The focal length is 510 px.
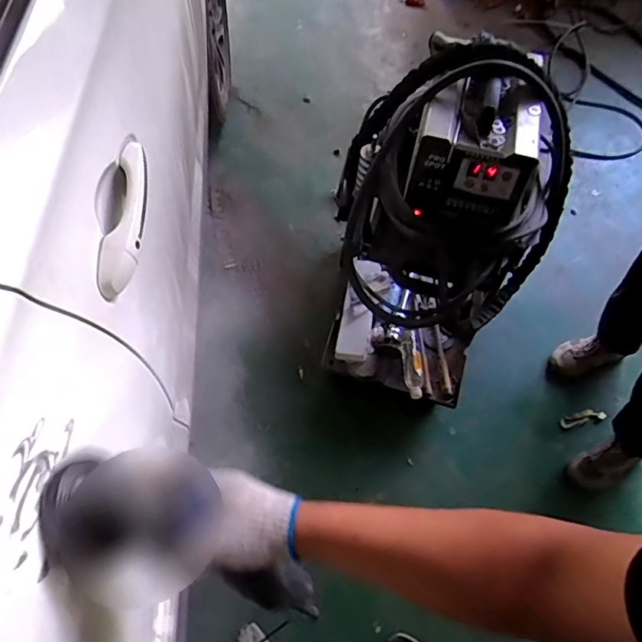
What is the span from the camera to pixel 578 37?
2.389 m

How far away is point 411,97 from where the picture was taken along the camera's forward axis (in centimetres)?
105.0

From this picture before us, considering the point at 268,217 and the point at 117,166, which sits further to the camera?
the point at 268,217

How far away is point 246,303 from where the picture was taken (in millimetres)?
1579

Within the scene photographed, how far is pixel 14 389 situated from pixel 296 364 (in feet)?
3.630

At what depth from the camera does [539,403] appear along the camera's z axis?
1552mm

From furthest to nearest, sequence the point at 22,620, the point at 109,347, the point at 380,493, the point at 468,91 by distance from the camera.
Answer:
the point at 380,493 → the point at 468,91 → the point at 109,347 → the point at 22,620

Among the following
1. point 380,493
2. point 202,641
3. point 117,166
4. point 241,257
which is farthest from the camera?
point 241,257

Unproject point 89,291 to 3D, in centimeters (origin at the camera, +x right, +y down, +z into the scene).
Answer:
(-25.9, -3.3, 57.2)

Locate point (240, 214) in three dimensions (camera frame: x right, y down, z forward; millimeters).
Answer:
(-301, -398, 1912)

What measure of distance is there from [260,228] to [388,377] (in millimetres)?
742

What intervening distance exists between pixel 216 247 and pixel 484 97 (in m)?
1.130

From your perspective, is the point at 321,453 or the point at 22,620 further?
the point at 321,453

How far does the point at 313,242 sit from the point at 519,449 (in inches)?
37.16

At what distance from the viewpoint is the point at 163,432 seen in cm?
79.4

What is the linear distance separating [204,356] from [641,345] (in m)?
1.308

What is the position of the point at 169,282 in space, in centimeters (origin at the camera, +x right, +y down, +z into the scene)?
(-25.7, -6.5, 86.8)

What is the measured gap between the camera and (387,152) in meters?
1.070

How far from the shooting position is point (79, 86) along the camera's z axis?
60.1 centimetres

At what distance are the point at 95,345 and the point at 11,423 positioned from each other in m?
0.142

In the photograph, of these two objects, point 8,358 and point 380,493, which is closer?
point 8,358

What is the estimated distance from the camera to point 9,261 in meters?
0.473

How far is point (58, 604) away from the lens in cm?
45.4
